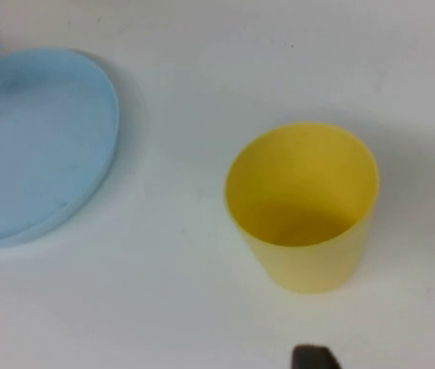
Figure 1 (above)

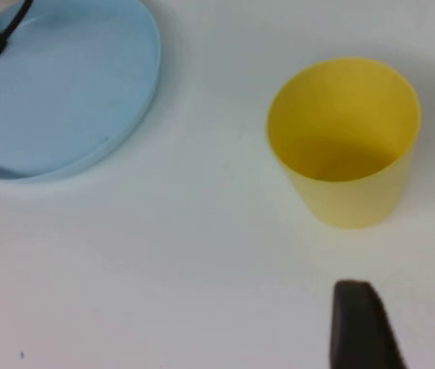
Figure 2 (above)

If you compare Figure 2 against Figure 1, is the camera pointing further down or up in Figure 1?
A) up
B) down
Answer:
A)
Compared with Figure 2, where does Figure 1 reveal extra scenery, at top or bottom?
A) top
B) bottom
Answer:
A)
